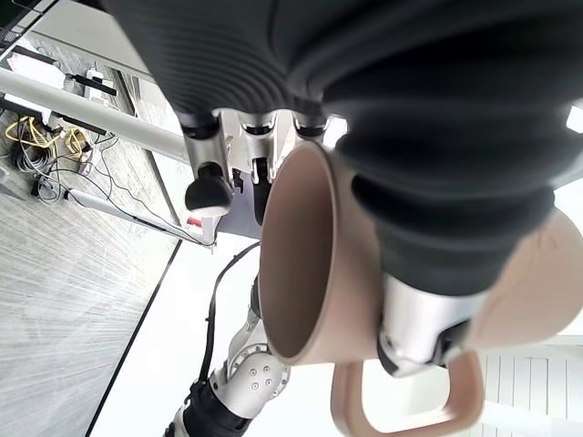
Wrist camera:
For the spot at (245,411) versus the spot at (536,279), the deeper object is the spot at (245,411).
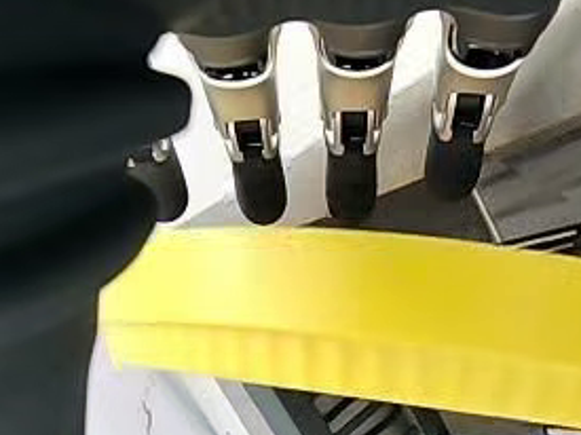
For the spot at (121,326) versus the spot at (375,288), the deeper object is the spot at (121,326).
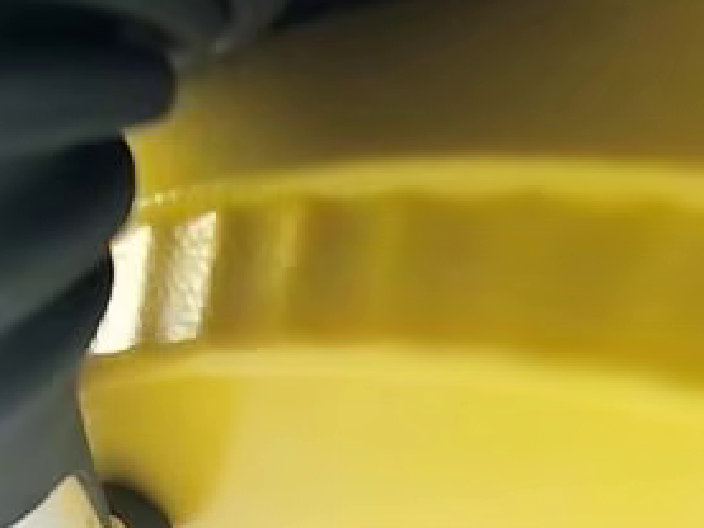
For the spot at (357,511) versus the spot at (385,199), the deeper object is the spot at (357,511).
